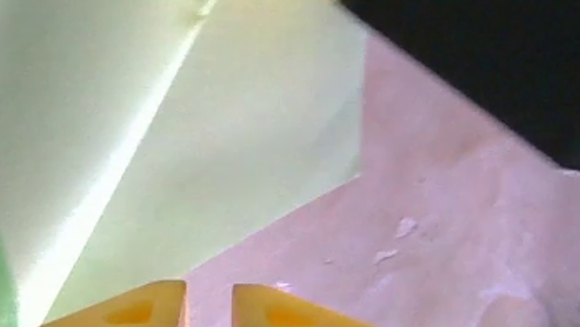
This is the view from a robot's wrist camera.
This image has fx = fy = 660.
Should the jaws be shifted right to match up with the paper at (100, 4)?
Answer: no
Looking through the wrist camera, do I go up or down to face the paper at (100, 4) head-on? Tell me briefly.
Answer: It has to go up to point at the paper at (100, 4).
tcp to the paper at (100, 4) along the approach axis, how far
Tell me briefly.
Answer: About 1.2 inches along the axis.
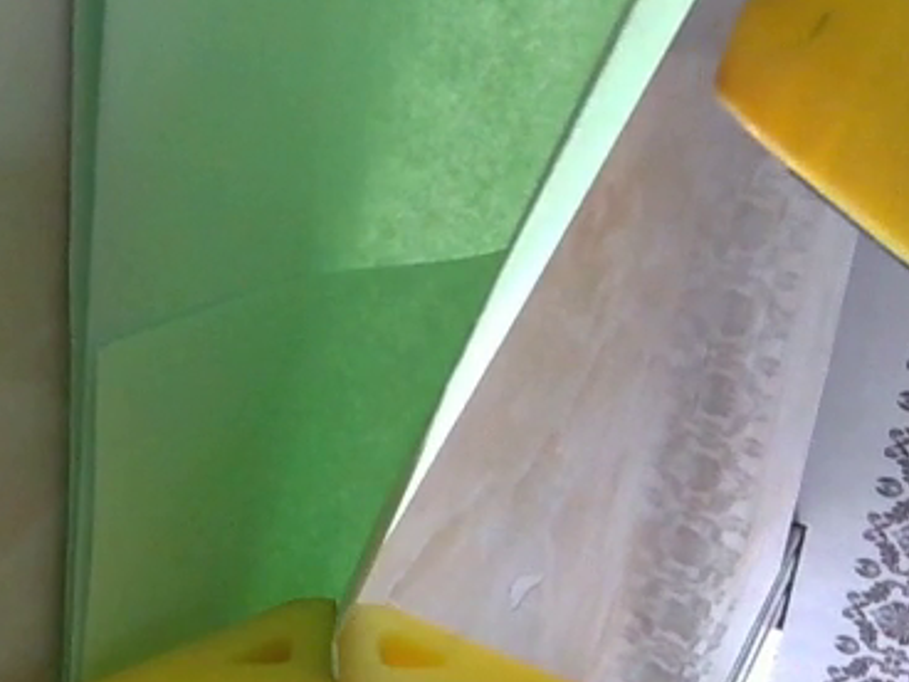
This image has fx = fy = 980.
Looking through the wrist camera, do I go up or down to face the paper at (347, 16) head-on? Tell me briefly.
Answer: It has to go up to point at the paper at (347, 16).
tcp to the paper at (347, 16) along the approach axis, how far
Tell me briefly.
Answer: About 0.6 inches along the axis.
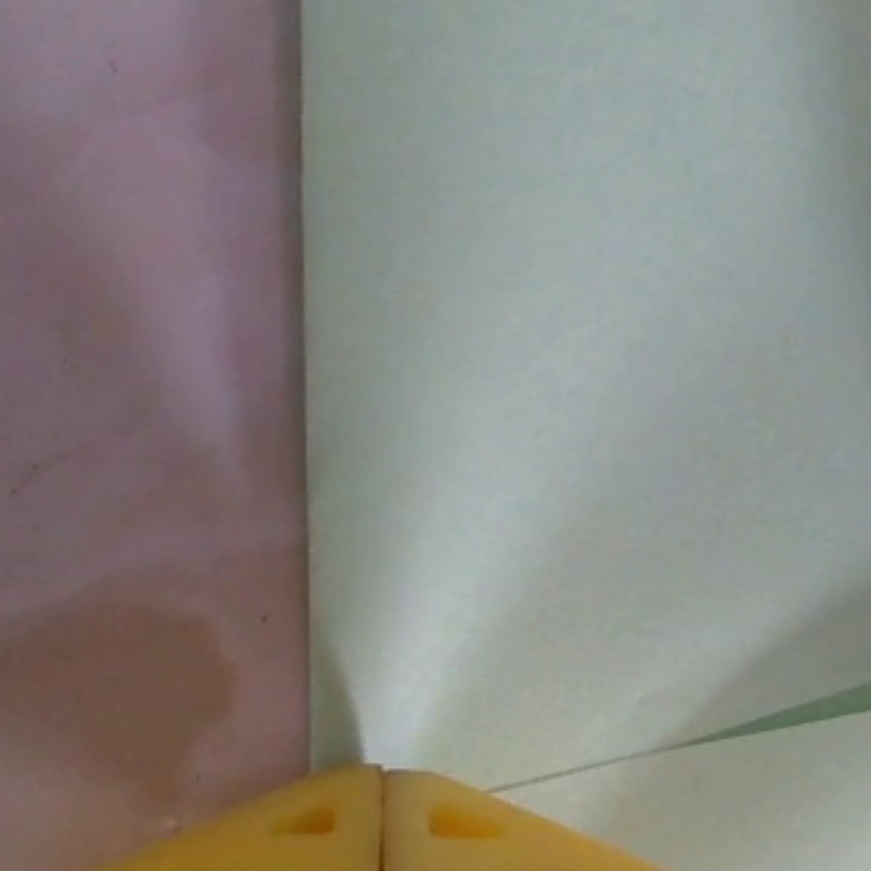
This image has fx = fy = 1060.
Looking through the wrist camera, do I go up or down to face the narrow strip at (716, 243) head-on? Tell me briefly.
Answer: It has to go up to point at the narrow strip at (716, 243).
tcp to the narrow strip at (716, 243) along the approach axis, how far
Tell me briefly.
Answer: About 0.9 inches along the axis.
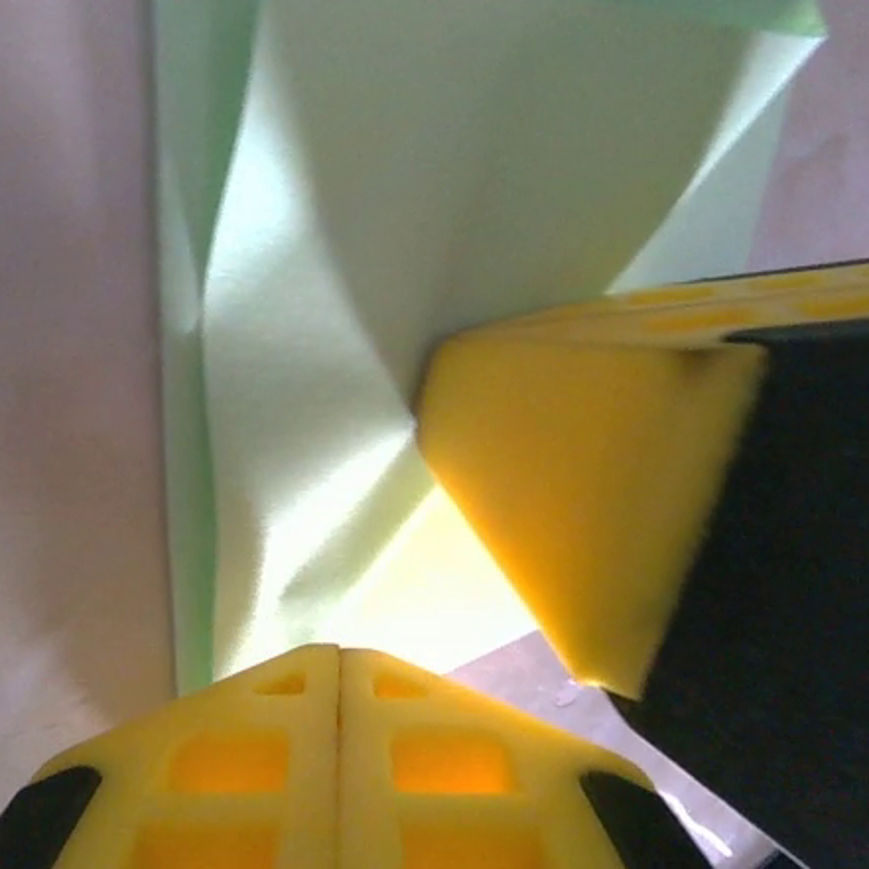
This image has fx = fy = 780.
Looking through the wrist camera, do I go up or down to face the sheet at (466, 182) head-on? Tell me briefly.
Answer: It has to go up to point at the sheet at (466, 182).
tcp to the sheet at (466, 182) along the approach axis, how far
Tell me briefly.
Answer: About 0.8 inches along the axis.
